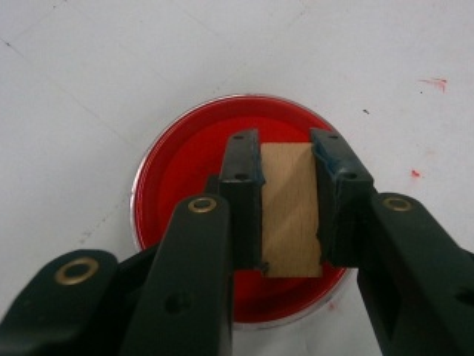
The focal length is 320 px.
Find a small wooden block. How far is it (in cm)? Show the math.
Location: (291, 248)
Endpoints: (288, 145), (293, 277)
Size in the image = √((293 - 288)² + (277 - 145)²) = 132 px
Physical size ≈ 3.8 cm
Distance from the camera = focal length · physical size / size in the image = 320 · 3.8 / 132 = 9.2 cm
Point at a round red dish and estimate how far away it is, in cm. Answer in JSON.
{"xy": [184, 156], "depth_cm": 11.1}
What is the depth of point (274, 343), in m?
0.109
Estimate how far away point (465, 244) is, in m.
0.121
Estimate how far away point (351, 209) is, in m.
0.080
